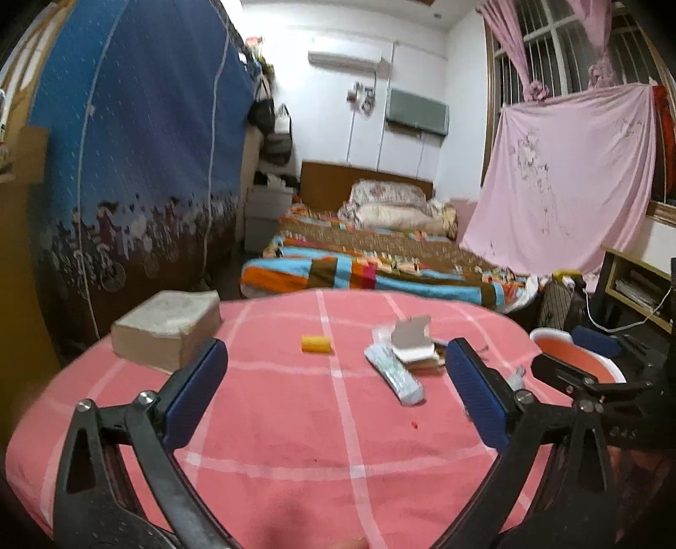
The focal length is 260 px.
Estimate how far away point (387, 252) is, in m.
1.31
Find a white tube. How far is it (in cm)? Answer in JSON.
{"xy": [393, 374], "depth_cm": 20.5}
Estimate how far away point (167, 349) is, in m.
0.19
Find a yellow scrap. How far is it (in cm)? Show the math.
Location: (316, 344)
Endpoints: (300, 343), (332, 345)
Span in pixels = √((332 − 300)² + (345 − 343)²) = 32 px
Real span ≈ 3.0 cm
Depth = focal length × real span ÷ span in pixels = 260 × 3.0 ÷ 32 = 24.4 cm
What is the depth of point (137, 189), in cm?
60.0
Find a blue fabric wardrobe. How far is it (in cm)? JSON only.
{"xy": [140, 148], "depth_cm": 56.0}
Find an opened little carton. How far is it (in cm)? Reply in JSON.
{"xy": [412, 342], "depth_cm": 24.5}
